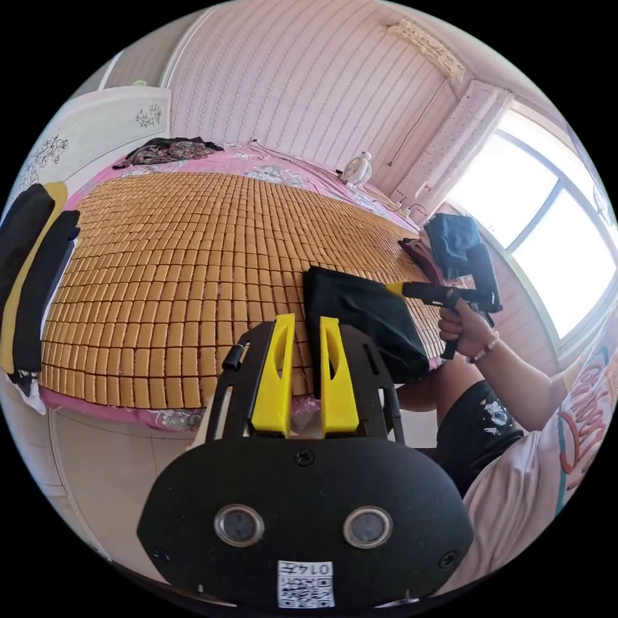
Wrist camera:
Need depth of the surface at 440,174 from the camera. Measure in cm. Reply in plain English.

The surface at 440,174 has a depth from the camera of 119.9 cm.

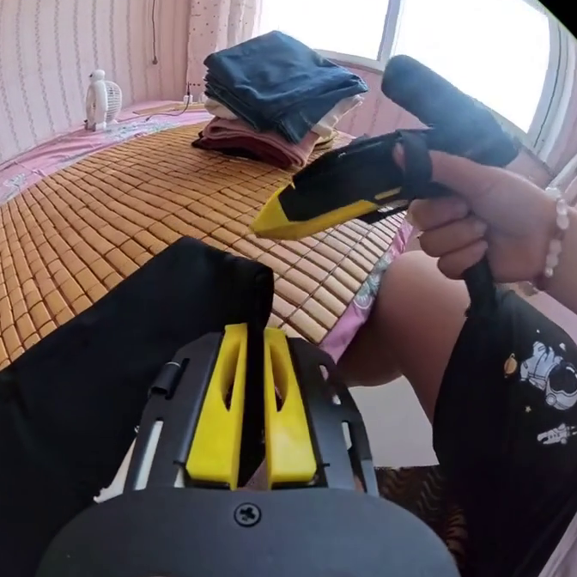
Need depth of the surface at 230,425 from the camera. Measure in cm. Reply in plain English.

The surface at 230,425 has a depth from the camera of 6.5 cm.

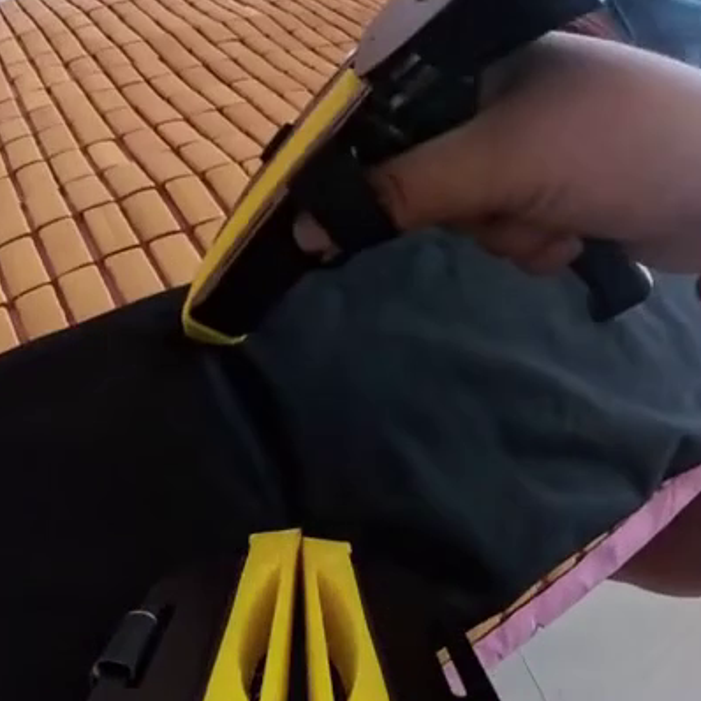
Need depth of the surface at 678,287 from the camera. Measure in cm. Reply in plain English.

The surface at 678,287 has a depth from the camera of 30.5 cm.

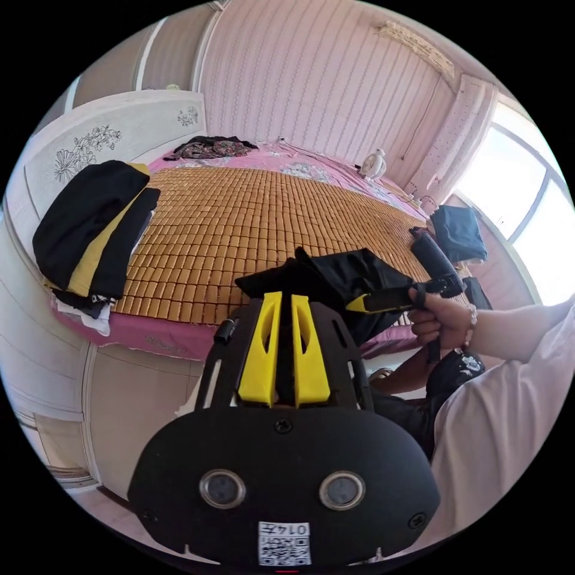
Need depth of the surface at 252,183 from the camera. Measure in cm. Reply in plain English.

The surface at 252,183 has a depth from the camera of 59.4 cm.

